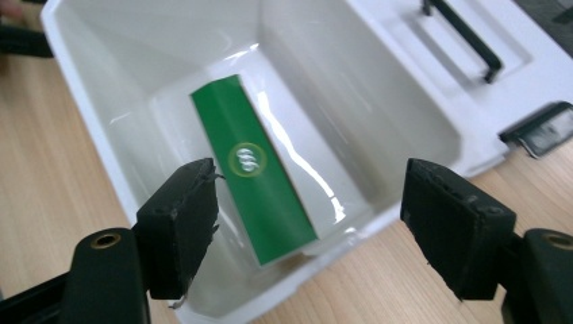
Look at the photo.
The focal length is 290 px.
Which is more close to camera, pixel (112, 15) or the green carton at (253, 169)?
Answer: the green carton at (253, 169)
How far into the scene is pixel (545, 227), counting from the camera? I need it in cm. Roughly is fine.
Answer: around 26 centimeters
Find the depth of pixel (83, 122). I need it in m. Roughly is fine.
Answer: around 0.31 meters
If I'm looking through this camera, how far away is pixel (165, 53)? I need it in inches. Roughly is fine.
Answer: around 11 inches
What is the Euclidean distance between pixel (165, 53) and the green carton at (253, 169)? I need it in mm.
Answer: around 204 millimeters
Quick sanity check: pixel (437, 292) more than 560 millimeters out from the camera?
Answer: no
